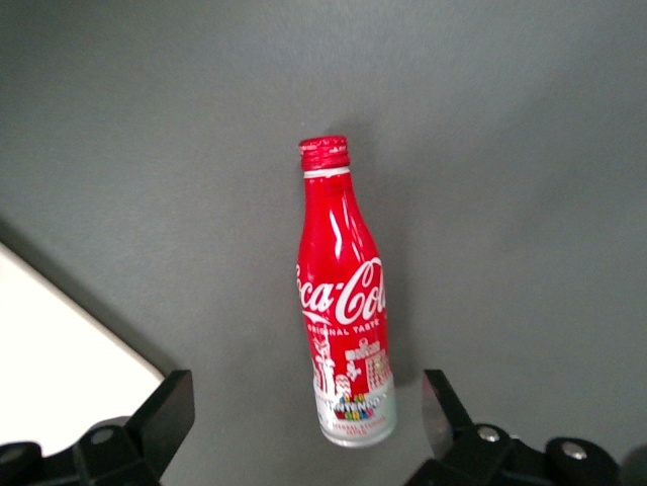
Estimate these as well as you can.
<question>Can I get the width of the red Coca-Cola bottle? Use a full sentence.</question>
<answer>The breadth of the red Coca-Cola bottle is about 4 centimeters.</answer>
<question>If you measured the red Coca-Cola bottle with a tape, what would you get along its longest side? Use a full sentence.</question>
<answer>The span of the red Coca-Cola bottle along its longest direction is 17 centimeters.</answer>
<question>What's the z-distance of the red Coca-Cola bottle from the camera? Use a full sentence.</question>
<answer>The z-distance from the camera to the red Coca-Cola bottle is 20 centimeters.</answer>
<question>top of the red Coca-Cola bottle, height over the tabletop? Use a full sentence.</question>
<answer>Measured up from the tabletop, the highest point of the red Coca-Cola bottle is at 7 centimeters.</answer>
